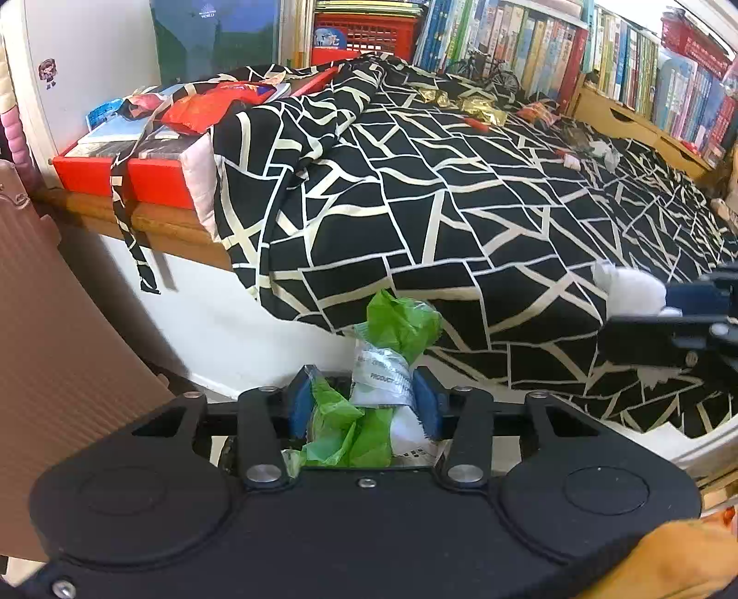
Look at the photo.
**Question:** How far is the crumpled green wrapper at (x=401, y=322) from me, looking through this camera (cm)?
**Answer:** 16.1

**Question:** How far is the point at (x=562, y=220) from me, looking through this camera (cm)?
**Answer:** 33.2

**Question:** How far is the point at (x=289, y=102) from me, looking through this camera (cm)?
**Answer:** 32.6

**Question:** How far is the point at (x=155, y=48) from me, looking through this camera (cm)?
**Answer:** 36.3

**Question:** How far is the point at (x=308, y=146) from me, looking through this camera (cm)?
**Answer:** 32.9

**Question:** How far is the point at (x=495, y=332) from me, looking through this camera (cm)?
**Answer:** 27.3

